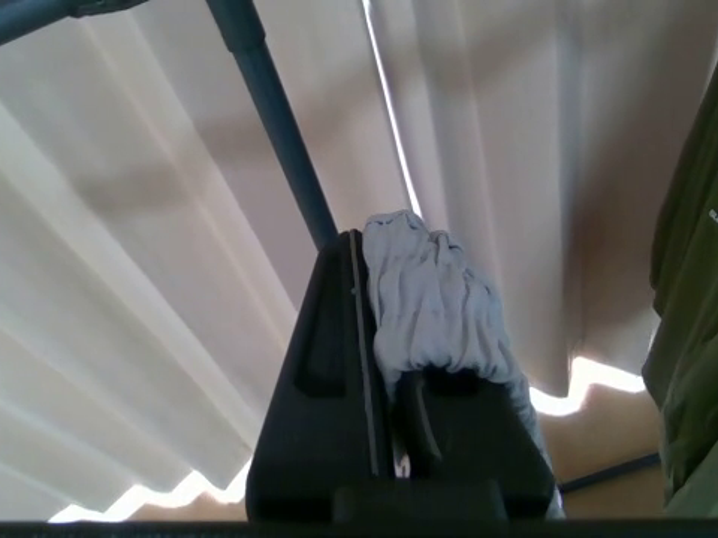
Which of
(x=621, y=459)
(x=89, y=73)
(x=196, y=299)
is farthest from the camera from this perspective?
(x=621, y=459)

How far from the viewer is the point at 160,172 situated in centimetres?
54.1

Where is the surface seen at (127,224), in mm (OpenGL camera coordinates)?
(-282, 54, -580)

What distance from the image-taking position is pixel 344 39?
0.470m

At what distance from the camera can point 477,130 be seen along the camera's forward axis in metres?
0.564

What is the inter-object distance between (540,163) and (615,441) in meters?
0.735

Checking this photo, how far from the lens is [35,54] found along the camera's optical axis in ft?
1.429

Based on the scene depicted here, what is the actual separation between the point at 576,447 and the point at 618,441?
3.35 inches

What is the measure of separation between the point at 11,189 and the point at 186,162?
0.198 meters

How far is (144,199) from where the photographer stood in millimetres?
560

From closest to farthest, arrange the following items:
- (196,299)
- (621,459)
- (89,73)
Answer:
(89,73) → (196,299) → (621,459)

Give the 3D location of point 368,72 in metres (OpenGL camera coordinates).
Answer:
(0.010, 0.200, -0.496)

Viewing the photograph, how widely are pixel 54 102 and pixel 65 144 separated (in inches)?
1.81

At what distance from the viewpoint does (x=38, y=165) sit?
0.507m

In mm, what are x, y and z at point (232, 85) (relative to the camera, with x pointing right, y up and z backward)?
(-128, 186, -488)

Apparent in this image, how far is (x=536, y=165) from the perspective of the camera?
61.3 cm

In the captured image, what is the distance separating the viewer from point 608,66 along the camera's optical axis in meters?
0.558

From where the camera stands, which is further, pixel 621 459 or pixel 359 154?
pixel 621 459

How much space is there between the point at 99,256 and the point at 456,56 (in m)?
0.486

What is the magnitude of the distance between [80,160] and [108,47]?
13.4 centimetres

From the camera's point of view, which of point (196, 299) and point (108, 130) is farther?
point (196, 299)

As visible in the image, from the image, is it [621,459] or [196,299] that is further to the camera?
[621,459]

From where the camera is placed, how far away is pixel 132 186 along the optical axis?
54.5cm
